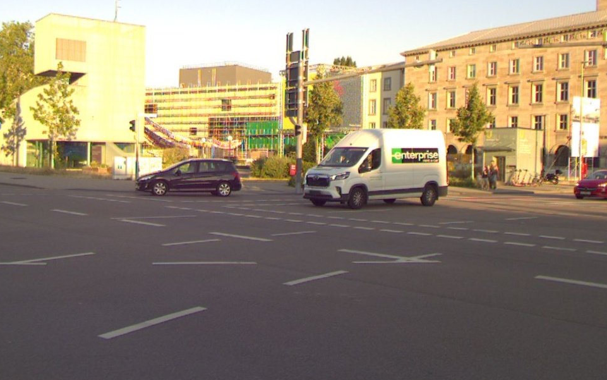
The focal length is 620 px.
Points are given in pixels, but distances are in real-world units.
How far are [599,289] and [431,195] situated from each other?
52.2 ft

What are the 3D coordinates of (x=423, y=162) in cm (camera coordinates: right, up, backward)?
(424, 98, -2385)

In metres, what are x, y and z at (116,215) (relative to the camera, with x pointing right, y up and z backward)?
(-4.58, -0.63, -14.81)

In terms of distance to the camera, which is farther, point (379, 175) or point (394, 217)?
point (379, 175)

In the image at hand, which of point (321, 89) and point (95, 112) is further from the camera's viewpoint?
point (95, 112)

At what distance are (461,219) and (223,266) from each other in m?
10.8

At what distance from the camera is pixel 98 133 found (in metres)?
55.4

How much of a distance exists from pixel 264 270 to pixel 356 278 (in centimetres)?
120

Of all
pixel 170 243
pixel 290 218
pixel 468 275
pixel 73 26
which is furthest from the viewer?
pixel 73 26

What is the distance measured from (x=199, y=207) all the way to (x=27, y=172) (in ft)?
80.0

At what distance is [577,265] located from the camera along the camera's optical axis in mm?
10441

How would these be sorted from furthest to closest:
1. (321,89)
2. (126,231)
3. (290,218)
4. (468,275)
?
1. (321,89)
2. (290,218)
3. (126,231)
4. (468,275)

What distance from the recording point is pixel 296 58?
31185 millimetres

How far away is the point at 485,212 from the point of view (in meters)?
20.5

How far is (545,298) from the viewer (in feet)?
25.6

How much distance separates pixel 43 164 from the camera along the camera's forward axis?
128 ft

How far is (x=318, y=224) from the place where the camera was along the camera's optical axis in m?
15.3

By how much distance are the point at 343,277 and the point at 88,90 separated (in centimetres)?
5133

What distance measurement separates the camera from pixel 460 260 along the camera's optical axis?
1044 centimetres

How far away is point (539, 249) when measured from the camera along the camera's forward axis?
1226cm

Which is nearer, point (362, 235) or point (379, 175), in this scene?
point (362, 235)

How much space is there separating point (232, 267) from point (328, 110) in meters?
28.0

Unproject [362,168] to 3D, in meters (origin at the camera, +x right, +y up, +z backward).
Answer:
(1.89, 0.71, -21.55)
